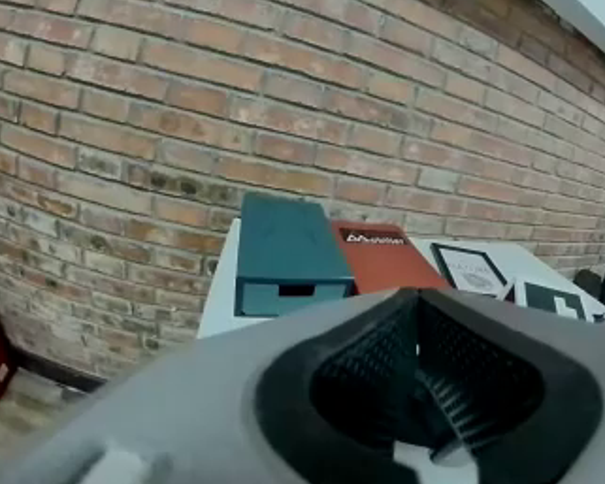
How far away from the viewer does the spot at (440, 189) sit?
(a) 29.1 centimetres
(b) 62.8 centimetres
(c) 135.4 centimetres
b
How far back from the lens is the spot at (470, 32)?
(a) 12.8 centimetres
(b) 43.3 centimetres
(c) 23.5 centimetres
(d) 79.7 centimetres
b
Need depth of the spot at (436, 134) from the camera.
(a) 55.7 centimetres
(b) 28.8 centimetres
a
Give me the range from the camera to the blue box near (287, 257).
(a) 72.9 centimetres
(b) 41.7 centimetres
b
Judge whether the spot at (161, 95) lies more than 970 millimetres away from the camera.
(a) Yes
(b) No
b
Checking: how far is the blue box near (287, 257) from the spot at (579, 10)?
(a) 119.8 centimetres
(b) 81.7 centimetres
b
